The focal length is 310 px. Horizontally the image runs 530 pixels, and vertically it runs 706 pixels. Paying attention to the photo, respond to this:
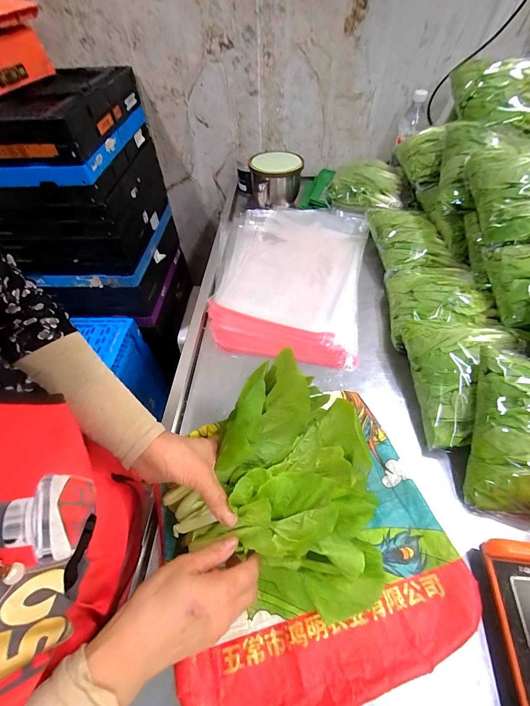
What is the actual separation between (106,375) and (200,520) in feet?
0.606

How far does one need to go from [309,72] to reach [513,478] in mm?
1099

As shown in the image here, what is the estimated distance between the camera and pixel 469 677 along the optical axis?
0.311 m

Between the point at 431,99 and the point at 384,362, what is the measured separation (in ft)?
2.959

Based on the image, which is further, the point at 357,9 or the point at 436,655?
the point at 357,9

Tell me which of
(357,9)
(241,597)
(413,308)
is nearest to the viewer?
(241,597)

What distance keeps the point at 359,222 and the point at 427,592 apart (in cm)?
76.9

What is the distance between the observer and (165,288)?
3.689 ft

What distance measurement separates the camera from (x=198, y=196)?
1.149 meters

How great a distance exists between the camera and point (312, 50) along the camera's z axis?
90.8 centimetres

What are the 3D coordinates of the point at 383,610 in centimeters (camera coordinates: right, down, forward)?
(12.7, 27.8, 34.0)

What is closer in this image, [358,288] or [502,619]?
[502,619]

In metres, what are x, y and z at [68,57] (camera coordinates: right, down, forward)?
(-0.532, -0.801, 0.853)

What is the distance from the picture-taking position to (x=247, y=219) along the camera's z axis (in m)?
0.873

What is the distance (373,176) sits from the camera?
0.844 m

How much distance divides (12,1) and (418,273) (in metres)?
1.179

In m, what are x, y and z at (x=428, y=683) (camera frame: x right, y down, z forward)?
(0.160, 0.324, 0.308)

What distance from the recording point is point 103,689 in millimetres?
214

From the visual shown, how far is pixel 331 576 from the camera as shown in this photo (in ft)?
1.091

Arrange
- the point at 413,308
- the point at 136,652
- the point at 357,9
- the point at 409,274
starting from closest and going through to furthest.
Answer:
the point at 136,652 → the point at 413,308 → the point at 409,274 → the point at 357,9

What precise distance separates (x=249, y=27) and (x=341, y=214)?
21.63 inches

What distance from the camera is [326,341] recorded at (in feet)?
1.867

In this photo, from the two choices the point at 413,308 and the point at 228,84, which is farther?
the point at 228,84
